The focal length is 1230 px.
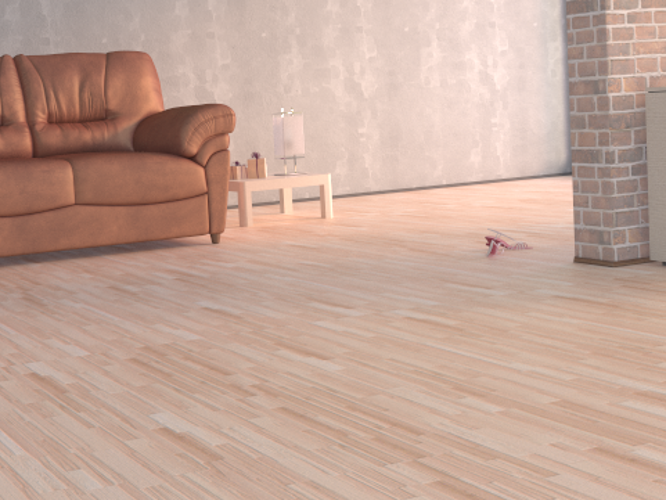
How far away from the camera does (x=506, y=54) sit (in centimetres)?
857

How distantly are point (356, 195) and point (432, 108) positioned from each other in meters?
0.82

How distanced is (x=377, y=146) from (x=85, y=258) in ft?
10.2

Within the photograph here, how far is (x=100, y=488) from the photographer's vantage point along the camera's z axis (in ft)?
6.87

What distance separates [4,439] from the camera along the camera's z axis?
2430 mm

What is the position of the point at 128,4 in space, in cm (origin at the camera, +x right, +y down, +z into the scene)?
(-122, -146, 721)

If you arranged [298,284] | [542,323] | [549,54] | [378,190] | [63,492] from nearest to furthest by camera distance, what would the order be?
[63,492], [542,323], [298,284], [378,190], [549,54]

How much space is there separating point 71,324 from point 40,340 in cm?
24

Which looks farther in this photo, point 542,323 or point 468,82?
point 468,82

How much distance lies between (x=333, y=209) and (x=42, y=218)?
89.8 inches

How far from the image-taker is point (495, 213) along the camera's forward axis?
6440mm

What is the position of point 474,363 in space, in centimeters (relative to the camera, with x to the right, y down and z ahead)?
(33, 27, 295)

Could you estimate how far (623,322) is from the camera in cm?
337

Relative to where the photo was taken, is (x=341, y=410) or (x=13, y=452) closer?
(x=13, y=452)

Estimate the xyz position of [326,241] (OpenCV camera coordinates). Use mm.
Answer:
(-34, -38, 5594)

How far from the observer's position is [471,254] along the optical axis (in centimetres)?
491

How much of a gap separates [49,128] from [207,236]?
95cm

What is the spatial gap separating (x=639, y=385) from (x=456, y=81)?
5.90 metres

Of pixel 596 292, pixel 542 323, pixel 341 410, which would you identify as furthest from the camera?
pixel 596 292

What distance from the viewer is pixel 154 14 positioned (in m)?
7.30

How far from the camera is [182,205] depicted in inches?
221

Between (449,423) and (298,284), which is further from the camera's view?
(298,284)

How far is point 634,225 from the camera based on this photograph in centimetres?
441
